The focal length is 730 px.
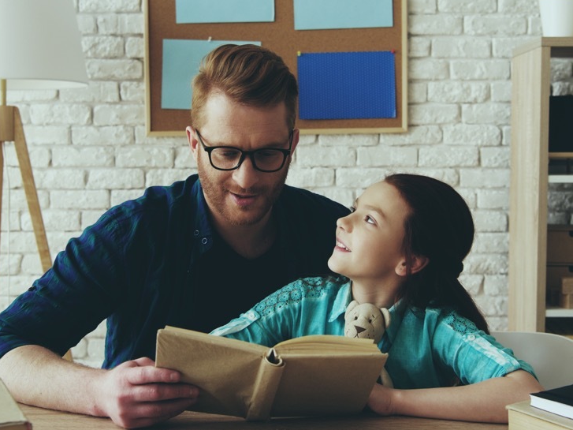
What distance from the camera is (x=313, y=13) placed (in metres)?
2.86

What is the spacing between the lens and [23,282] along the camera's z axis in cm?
294

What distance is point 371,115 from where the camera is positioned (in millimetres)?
2880

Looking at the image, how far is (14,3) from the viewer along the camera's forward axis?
7.57ft

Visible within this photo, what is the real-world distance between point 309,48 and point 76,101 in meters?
0.94

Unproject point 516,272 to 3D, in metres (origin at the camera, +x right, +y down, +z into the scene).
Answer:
(0.86, 0.22, 2.73)

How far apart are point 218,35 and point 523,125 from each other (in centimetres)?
122

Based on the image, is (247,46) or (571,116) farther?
(571,116)

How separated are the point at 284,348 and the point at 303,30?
80.1 inches

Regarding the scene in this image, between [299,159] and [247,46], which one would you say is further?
[299,159]

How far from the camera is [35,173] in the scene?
2.92 m

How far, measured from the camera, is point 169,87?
2.87m

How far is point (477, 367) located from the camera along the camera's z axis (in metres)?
1.25

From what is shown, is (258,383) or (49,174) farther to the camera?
(49,174)

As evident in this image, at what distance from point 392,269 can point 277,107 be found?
441 mm

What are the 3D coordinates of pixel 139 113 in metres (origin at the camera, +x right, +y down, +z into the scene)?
(-0.58, -0.40, 2.89)

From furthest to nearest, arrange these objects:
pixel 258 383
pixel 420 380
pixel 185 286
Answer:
pixel 185 286 → pixel 420 380 → pixel 258 383

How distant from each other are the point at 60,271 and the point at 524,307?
1.70m

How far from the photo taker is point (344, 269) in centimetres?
137

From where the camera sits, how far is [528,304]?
8.47 ft

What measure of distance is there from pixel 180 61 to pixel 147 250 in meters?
1.38

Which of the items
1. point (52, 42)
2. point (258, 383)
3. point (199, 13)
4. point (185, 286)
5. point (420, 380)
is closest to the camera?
point (258, 383)

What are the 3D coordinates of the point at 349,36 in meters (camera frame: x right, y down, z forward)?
(0.25, -0.71, 2.86)
